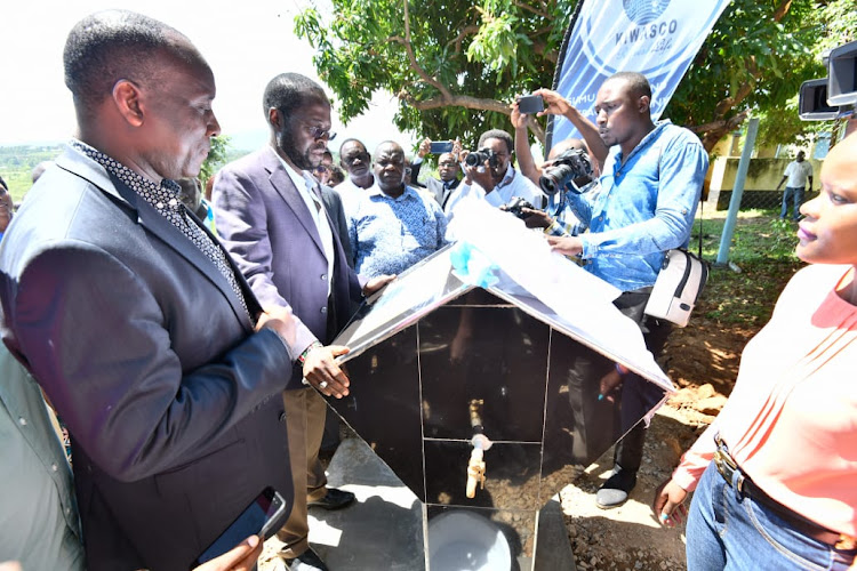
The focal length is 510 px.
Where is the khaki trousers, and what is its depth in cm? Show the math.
Pixel: (304, 465)
Edge pixels: (295, 556), (309, 387)
Span in the image = sqrt((309 - 295)**2 + (556 - 387)**2) = 170 px
Real span ~ 60.5 cm
Depth = focal length * real span / span in the image = 510 * 60.5 / 170 = 181.5 cm
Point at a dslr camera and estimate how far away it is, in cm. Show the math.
Pixel: (567, 173)
Edge pixels: (542, 187), (589, 160)
Span in the image = sqrt((589 - 542)**2 + (187 - 160)**2) = 54 px
Real span ~ 21.5 cm
Depth = focal length * real span / span in the image = 510 * 21.5 / 54 = 203.1 cm
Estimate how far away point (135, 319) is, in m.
0.909
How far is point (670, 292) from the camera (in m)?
1.806
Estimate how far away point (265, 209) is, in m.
1.625
